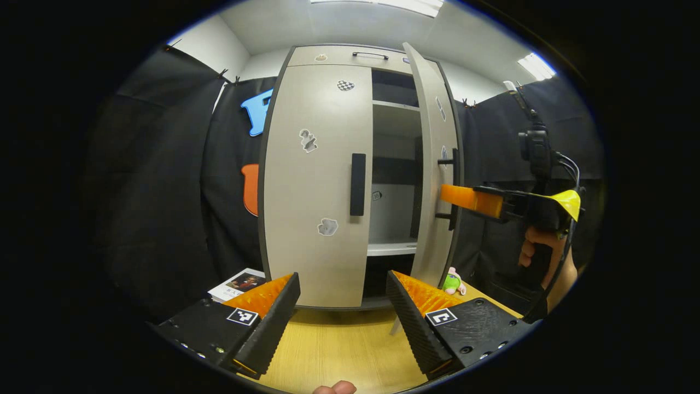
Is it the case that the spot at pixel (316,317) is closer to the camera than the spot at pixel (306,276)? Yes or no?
no
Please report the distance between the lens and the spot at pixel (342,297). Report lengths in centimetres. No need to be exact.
43
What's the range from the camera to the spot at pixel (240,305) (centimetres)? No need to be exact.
7
